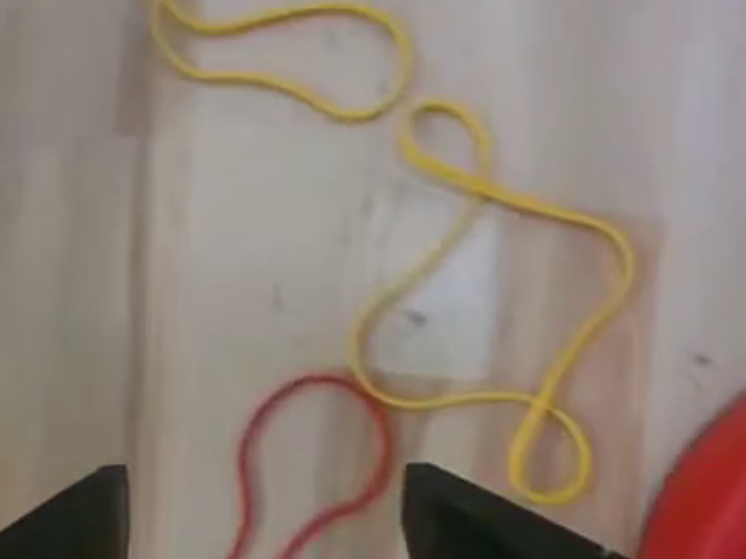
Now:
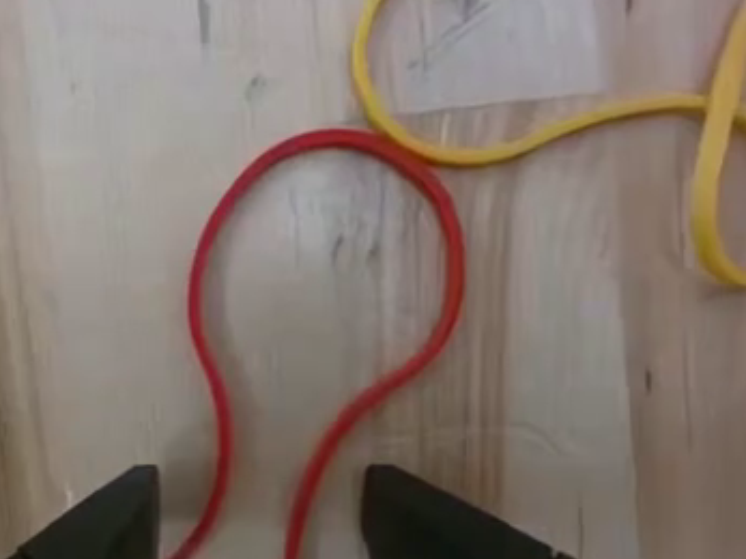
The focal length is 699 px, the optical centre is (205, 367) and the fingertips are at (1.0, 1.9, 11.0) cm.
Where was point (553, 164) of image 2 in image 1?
[449, 417]
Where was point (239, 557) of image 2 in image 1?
out of view
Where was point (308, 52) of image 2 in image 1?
[328, 328]
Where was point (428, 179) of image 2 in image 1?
[379, 410]
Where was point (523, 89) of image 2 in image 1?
[441, 371]
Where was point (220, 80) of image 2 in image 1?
[279, 332]
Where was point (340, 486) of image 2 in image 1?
[307, 557]
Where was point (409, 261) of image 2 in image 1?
[361, 450]
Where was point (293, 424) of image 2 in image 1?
[285, 520]
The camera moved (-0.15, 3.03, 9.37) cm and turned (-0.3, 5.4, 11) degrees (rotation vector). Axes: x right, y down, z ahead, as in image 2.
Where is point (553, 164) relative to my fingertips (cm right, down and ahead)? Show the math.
Match in image 1: (449, 417)
Lens distortion: small
Without the rotation = (449, 417) rotated by (0.3, -5.4, -11) degrees = (382, 372)
Parallax in y = 372 - 164 = 208 px
Pixels from centre = 372 - 367 = 5 px
Depth = (focal length * move down - pixels from centre * move ahead) / parallax = (699 * 3.03 - 5 * 9.37) / 208 = (2117.97 - 46.85) / 208 = 2071.12 / 208 = 10.0 cm
Right of the camera = (x - centre x) * depth / focal length = (553 - 205) * 10.0 / 699 = 5.0 cm
Down from the camera = (y - centre y) * depth / focal length = (164 - 367) * 10.0 / 699 = -2.9 cm
From the fingertips = (right, down, depth) - fingertips = (5.0, -2.9, 10.0) - (1.0, 1.9, 11.0) = (4.0, -4.8, -1.0) cm
Would closing now pinch that exact spot? no
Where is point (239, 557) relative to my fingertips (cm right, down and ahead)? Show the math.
Match in image 1: out of view, so can't triangulate
Depth ~ 10.5 cm
Right of the camera = (x - centre x) * depth / focal length = (239 - 205) * 10.5 / 699 = 0.5 cm
Down from the camera = (y - centre y) * depth / focal length = (557 - 367) * 10.5 / 699 = 2.9 cm
From the fingertips = (right, down, depth) - fingertips = (0.5, 2.9, 10.5) - (1.0, 1.9, 11.0) = (-0.5, 1.0, -0.5) cm
Would closing now pinch that exact spot? yes
